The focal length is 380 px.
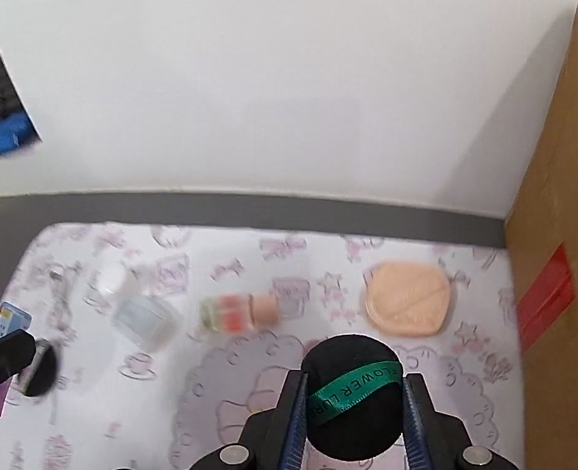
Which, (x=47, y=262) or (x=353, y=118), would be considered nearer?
(x=353, y=118)

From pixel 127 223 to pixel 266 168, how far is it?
6.32 inches

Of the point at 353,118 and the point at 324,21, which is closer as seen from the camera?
the point at 324,21

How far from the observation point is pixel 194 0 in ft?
0.773

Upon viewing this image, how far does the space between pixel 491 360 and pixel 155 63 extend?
14.00 inches

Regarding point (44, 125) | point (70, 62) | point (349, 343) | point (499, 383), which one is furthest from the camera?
point (44, 125)

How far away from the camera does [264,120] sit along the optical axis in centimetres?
31.3

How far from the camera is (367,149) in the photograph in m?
0.313

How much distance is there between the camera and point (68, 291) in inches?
13.32

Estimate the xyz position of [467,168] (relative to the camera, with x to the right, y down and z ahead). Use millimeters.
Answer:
(150, -61, 297)

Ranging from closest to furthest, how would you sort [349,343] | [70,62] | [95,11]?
[349,343], [95,11], [70,62]

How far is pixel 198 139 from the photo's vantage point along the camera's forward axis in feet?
1.130

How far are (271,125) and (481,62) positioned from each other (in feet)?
0.574

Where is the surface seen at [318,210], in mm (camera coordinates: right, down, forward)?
(27, -23, 355)

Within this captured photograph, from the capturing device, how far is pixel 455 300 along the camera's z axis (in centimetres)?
27.4

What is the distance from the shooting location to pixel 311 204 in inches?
14.22

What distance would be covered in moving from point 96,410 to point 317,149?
0.937ft

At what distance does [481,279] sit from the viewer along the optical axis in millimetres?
283

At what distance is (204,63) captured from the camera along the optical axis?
0.913ft

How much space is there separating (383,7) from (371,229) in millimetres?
190

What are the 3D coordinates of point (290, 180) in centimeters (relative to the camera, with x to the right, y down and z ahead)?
(0.0, -5.2, 36.2)

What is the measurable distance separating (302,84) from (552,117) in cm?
18.6
